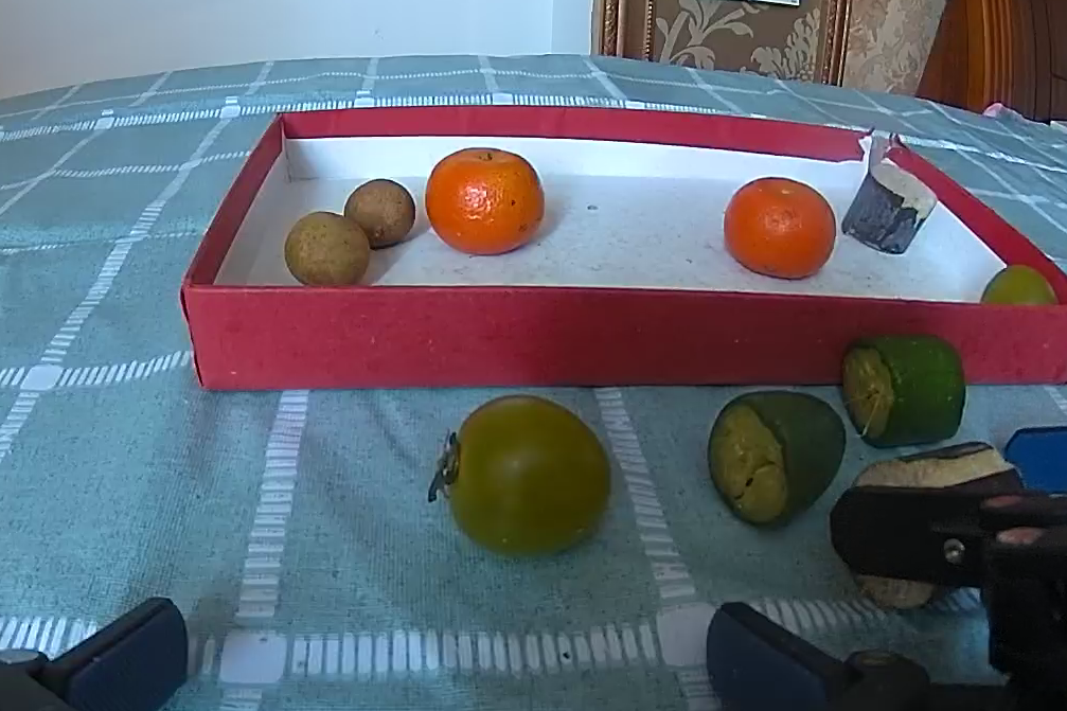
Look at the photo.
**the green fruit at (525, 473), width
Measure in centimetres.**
3.6 cm

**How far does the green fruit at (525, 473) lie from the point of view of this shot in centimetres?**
16.0 cm

